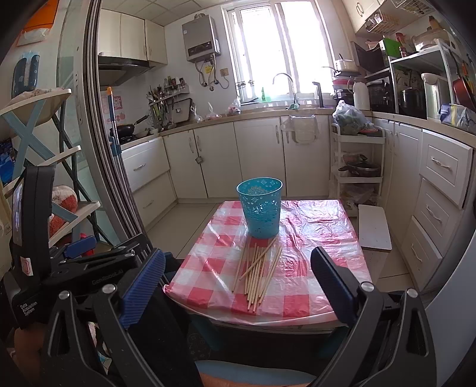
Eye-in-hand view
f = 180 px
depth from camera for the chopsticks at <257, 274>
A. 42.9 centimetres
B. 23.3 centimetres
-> A.
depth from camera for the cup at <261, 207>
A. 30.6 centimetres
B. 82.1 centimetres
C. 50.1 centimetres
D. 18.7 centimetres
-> C.
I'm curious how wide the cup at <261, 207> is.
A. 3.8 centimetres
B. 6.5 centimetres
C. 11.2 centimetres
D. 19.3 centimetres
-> C.
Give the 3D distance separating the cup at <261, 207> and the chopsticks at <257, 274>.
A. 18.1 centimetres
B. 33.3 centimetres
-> A.
